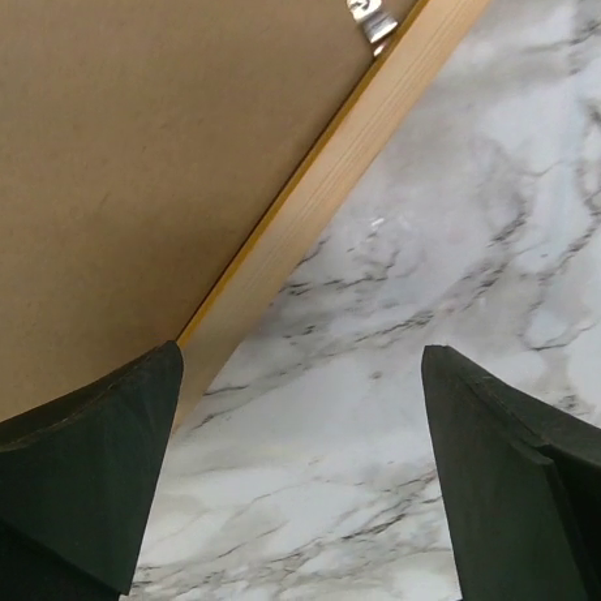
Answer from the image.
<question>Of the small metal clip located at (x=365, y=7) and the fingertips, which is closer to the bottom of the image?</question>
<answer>The fingertips.</answer>
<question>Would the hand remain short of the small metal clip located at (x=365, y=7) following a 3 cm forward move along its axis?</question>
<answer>Yes.</answer>
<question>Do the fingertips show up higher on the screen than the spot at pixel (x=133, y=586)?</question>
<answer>Yes.</answer>
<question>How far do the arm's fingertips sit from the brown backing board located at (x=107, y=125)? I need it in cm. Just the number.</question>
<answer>8.4</answer>
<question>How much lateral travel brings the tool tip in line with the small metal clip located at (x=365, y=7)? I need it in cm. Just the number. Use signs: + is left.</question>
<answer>-1.7</answer>
